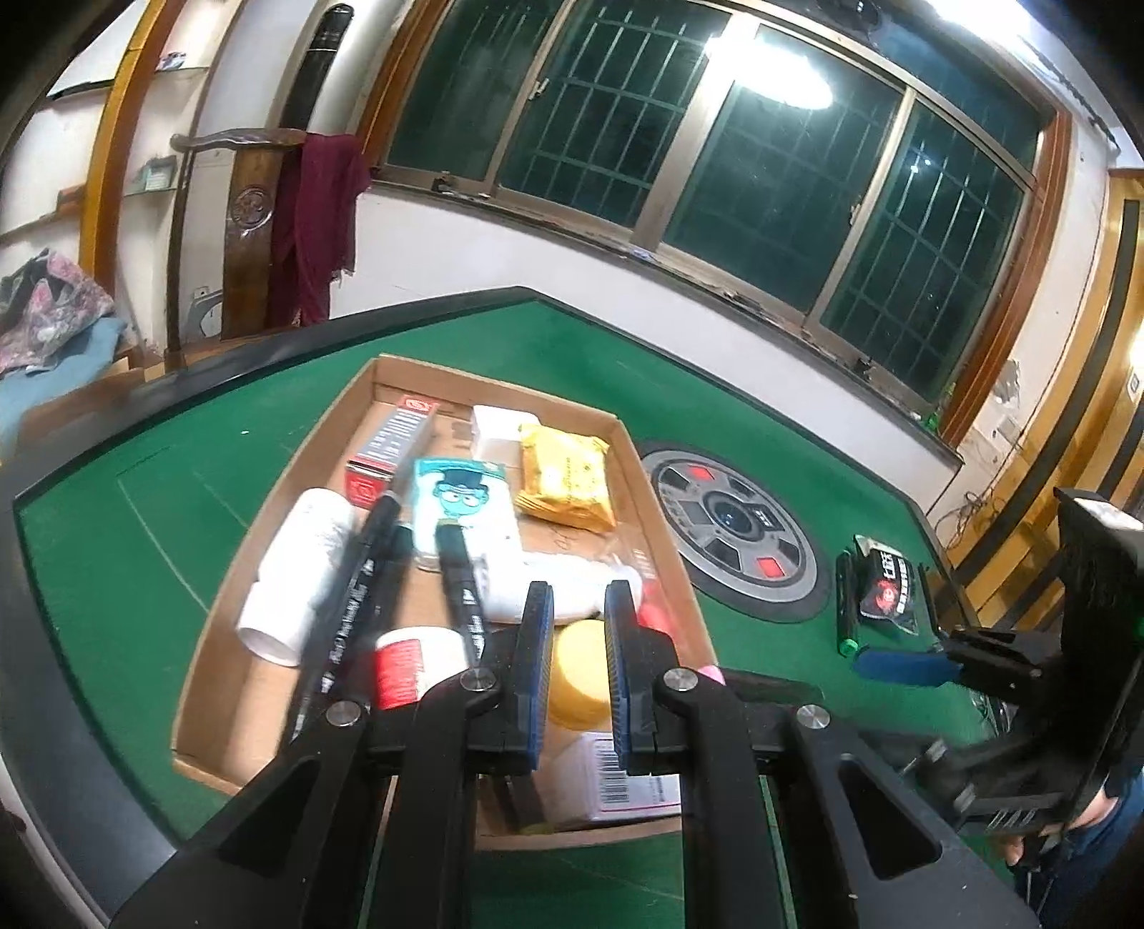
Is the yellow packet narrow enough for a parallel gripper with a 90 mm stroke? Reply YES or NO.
YES
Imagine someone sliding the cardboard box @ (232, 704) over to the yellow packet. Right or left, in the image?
right
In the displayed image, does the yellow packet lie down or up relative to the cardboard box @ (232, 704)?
up
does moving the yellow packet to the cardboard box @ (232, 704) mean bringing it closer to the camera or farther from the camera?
closer
